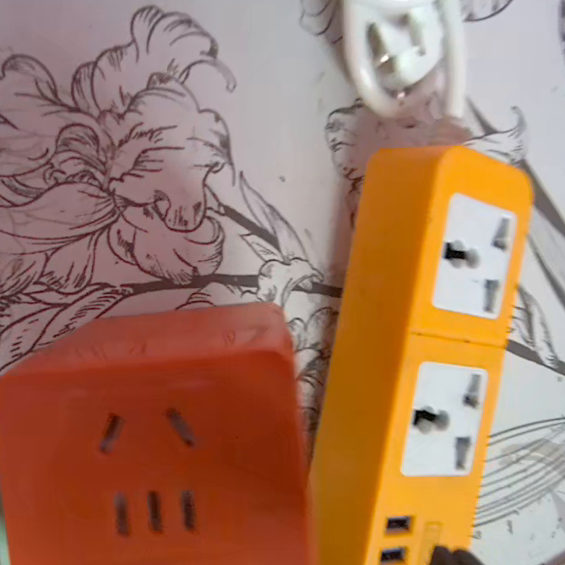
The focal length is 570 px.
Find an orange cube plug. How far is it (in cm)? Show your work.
Pixel: (156, 490)
Opposite edges: (6, 516), (307, 487)
Size in pixels = sqrt((307 - 6)^2 + (516 - 487)^2) = 302 px
True size ≈ 5.3 cm
Depth = focal length * true size / size in pixels = 570 * 5.3 / 302 = 10.0 cm
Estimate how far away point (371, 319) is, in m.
0.183
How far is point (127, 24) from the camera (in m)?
0.173
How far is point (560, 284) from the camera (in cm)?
26.4
